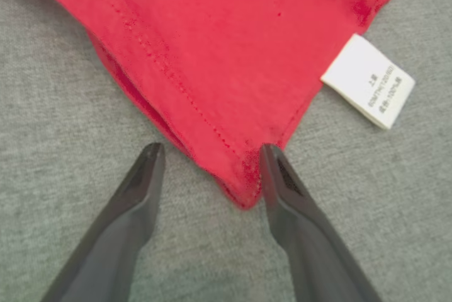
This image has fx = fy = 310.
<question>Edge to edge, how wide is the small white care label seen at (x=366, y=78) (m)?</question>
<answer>roughly 0.032 meters</answer>
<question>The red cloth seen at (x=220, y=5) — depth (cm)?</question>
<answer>roughly 12.0 centimeters</answer>
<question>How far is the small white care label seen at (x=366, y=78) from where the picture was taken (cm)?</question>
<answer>roughly 11.8 centimeters</answer>
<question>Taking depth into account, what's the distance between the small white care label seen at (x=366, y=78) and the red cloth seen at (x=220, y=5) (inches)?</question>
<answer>roughly 2.5 inches</answer>
